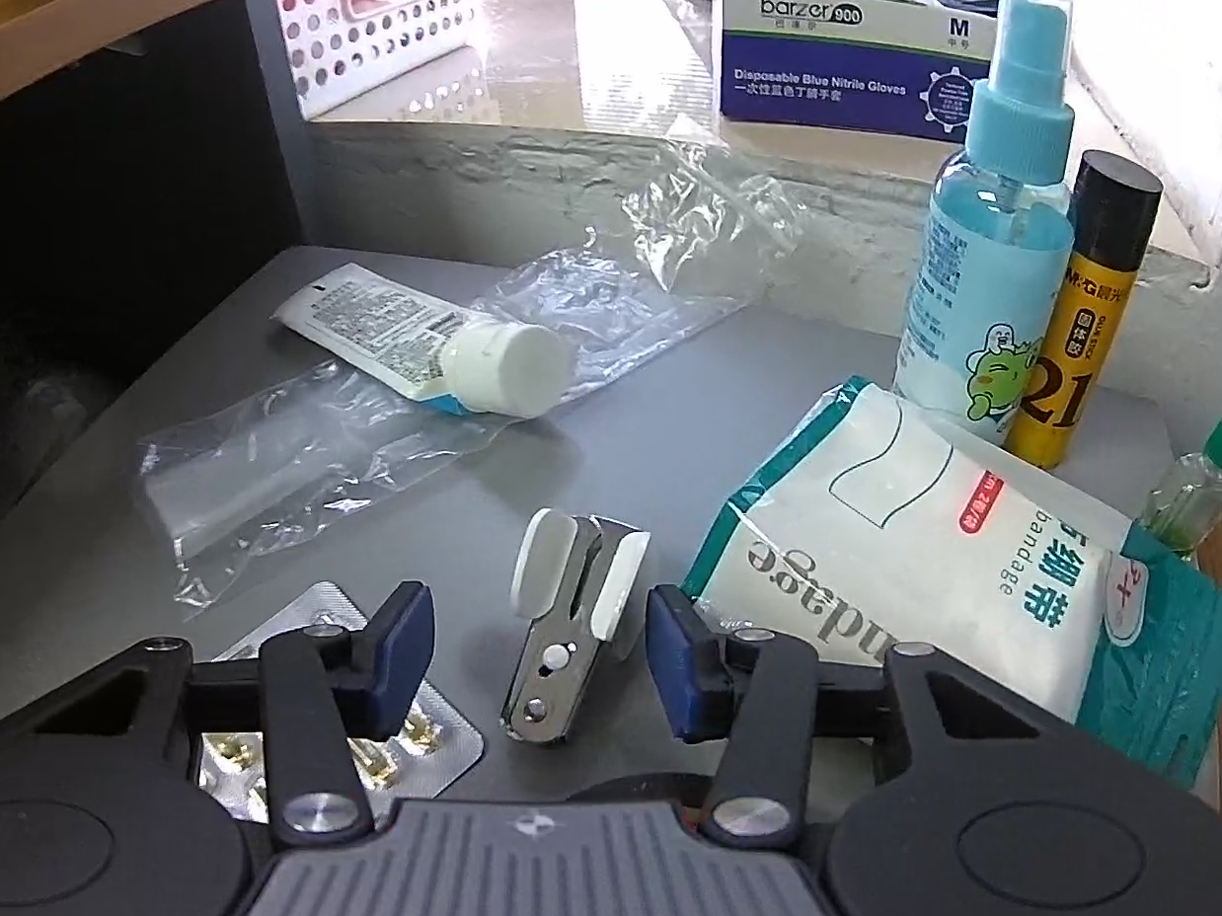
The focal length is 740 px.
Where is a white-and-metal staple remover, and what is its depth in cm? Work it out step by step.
Position in the image: (567, 634)
Endpoints: (565, 739), (585, 516)
Size in the image = sqrt((585 - 565)^2 + (739 - 516)^2) = 224 px
Actual size: about 5.1 cm
Depth = focal length * actual size / size in the image = 740 * 5.1 / 224 = 16.8 cm
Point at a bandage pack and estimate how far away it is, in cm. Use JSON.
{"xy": [927, 565], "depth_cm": 14.0}
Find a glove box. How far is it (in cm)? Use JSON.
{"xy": [848, 51], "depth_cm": 26.2}
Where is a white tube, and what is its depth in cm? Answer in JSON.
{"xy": [423, 347], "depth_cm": 24.7}
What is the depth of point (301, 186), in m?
0.338
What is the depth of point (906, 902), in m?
0.042
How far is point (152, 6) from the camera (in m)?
0.225
